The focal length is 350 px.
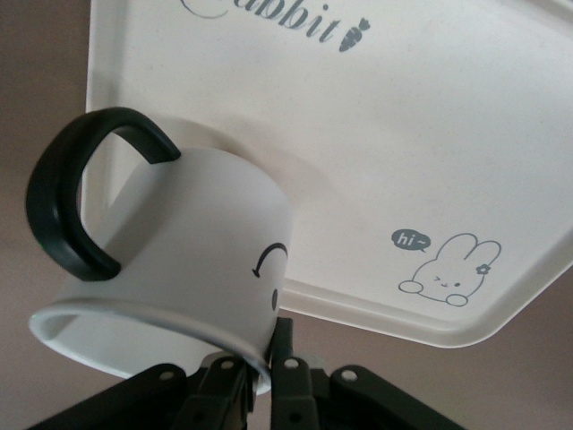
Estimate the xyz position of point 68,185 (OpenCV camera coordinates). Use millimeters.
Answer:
(-63, -9, 97)

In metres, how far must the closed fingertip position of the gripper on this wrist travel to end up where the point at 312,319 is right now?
0.113

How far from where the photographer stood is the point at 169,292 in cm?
11.8

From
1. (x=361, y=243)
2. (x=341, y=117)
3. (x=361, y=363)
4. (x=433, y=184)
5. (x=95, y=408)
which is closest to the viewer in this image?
(x=95, y=408)

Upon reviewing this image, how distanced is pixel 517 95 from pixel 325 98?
0.326 feet

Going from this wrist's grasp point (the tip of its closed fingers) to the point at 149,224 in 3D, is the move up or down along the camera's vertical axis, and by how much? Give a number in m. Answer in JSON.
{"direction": "up", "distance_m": 0.060}

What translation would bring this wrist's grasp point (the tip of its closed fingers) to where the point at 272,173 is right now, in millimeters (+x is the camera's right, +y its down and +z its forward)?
(1, -89, 37)

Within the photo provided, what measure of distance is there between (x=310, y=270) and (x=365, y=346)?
3.85 inches

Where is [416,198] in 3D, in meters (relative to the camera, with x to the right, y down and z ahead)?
(0.078, -0.012, 0.212)

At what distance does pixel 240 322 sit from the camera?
0.126 m

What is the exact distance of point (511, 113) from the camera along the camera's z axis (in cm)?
18.2

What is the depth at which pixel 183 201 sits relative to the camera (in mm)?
138

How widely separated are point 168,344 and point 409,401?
4.74 inches

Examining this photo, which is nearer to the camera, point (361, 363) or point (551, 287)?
point (551, 287)

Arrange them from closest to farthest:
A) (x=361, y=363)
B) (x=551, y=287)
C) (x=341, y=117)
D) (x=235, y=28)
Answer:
(x=235, y=28) < (x=341, y=117) < (x=551, y=287) < (x=361, y=363)

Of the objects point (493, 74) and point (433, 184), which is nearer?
point (493, 74)

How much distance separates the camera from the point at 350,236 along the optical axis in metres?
0.228

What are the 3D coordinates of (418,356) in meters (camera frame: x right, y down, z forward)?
(0.112, 0.119, 0.298)

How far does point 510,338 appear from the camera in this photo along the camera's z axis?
285 millimetres

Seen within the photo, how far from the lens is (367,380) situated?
0.354 feet

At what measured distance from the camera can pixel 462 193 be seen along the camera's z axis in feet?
0.688

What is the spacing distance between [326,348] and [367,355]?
37 millimetres

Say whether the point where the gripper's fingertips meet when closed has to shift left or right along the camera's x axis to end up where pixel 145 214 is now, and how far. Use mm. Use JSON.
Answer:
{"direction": "left", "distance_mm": 45}

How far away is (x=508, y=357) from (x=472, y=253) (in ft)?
0.440

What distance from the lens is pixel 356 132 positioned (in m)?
0.188

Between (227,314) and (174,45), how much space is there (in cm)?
12.7

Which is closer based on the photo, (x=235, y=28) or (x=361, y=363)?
(x=235, y=28)
